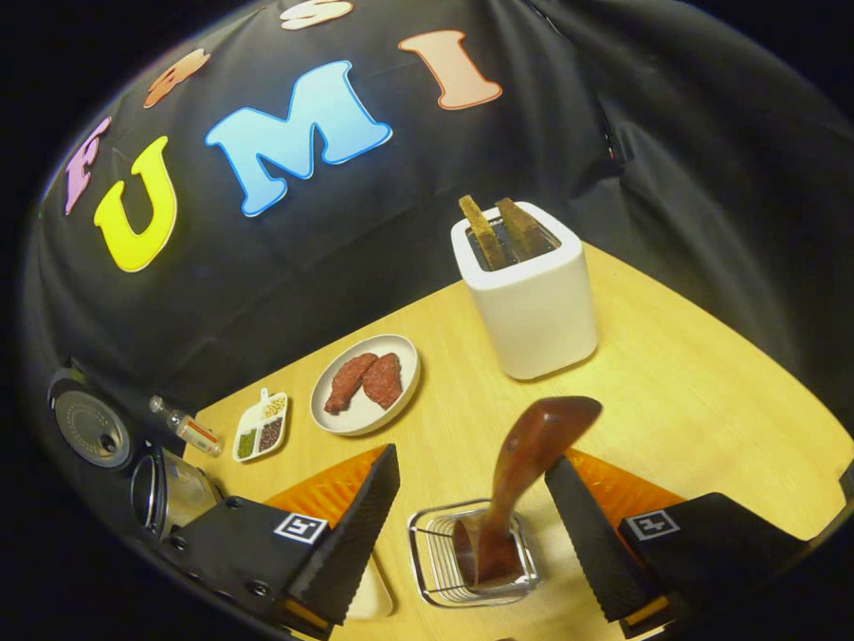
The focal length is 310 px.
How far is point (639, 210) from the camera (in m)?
0.632
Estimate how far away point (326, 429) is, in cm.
37.5
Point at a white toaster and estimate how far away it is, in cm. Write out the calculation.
Position in the image: (533, 299)
Opposite edges: (476, 306), (587, 269)
Size in the image = √((587 − 476)² + (306 − 269)²) = 117 px
Actual size ≈ 11.3 cm
Depth = focal length × actual size / size in the image = 310 × 11.3 / 117 = 29.9 cm
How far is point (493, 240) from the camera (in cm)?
26.2
